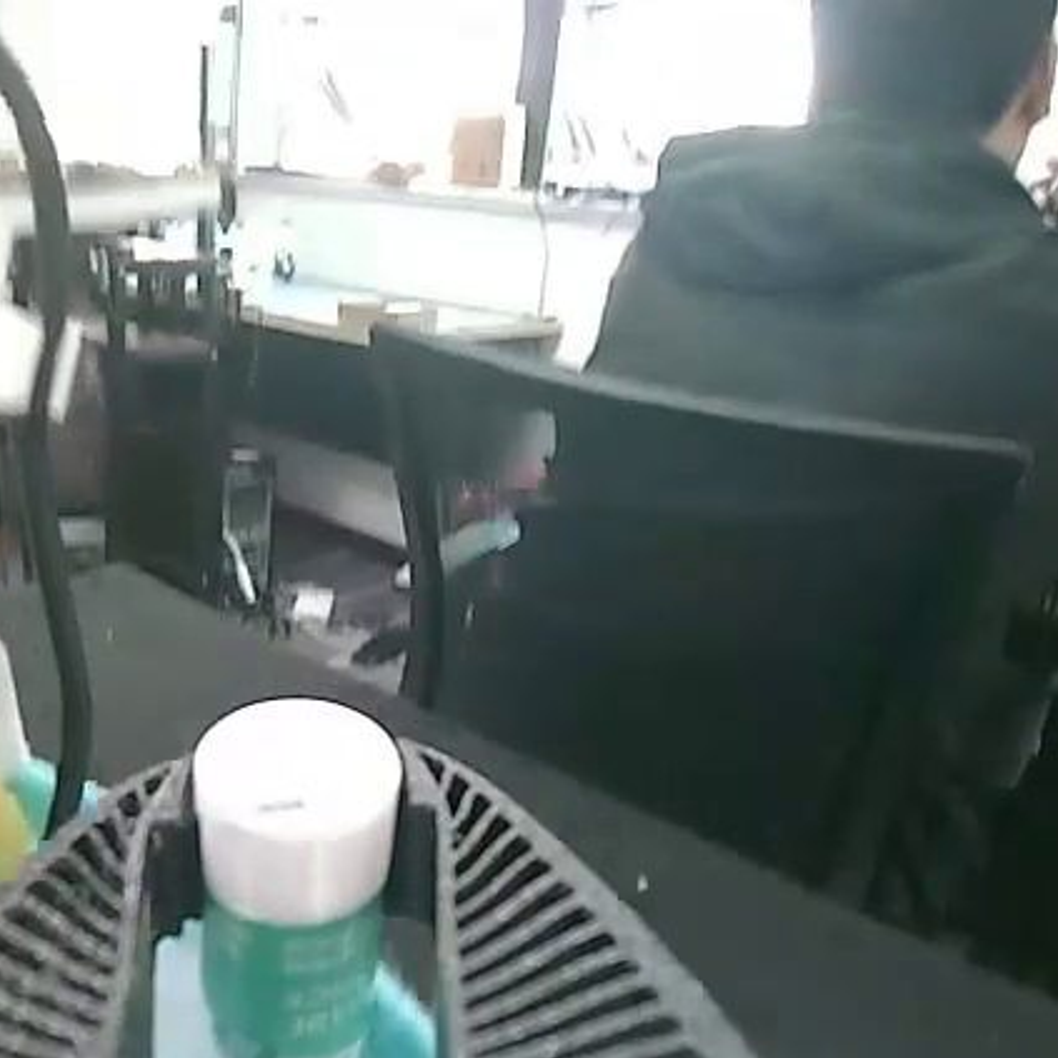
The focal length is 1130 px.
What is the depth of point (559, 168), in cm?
251.5
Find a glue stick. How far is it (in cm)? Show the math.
Position in the image: (296, 776)
Edge pixels: (203, 932), (381, 932)
Apparent size = 381 - 203 = 178 px
Physical size ~ 1.9 cm
Distance = focal length * physical size / apparent size = 1130 * 1.9 / 178 = 12.1 cm
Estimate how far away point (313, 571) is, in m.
2.430
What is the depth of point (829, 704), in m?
0.684
